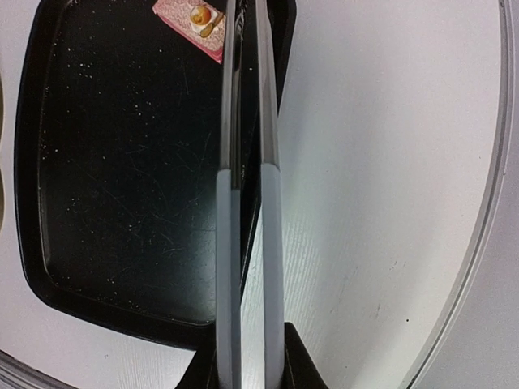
Query: Still short of the cake at pixel x=201, y=23 after the jaws advance 30 cm straight ahead? Return JSON.
Result: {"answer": false}
Query: For the tool to point directly at the cake at pixel x=201, y=23, does it move up or down in the camera picture? Return JSON.
Result: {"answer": "up"}
Query: Say whether the arm needs to shift left or right to align with the cake at pixel x=201, y=23. Return JSON.
Result: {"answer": "left"}
